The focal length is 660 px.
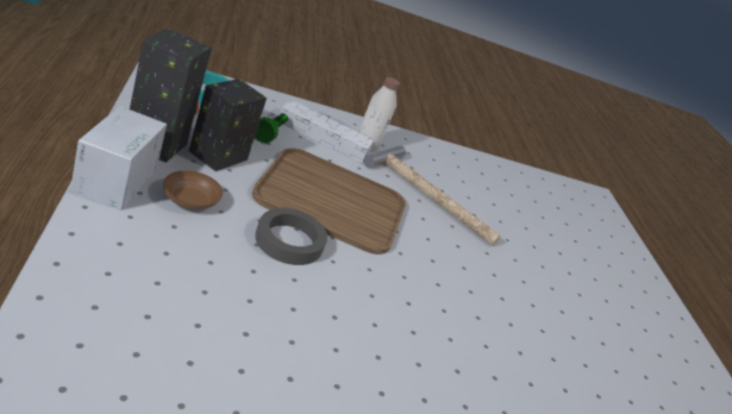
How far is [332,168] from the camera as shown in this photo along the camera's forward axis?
4.105 feet

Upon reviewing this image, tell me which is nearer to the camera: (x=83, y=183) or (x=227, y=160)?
(x=83, y=183)

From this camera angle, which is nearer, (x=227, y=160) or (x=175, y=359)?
(x=175, y=359)

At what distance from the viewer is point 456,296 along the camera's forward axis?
106.9 centimetres

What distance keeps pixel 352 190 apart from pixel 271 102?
0.307 m

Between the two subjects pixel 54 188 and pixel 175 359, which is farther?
pixel 54 188

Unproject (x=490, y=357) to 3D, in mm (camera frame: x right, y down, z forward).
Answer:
(187, 225, 980)

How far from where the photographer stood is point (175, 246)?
944 mm

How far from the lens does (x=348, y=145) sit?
130.3 cm

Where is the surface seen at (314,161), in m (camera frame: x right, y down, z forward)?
(-0.096, -0.087, 1.249)

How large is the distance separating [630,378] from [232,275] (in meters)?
0.652

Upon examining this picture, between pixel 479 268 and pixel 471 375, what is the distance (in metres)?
0.261

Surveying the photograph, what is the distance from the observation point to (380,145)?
1.398 m

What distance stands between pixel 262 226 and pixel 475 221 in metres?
0.429

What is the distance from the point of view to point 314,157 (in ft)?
4.096

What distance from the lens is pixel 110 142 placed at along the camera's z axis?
0.933 meters

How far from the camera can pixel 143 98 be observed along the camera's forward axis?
103.9cm
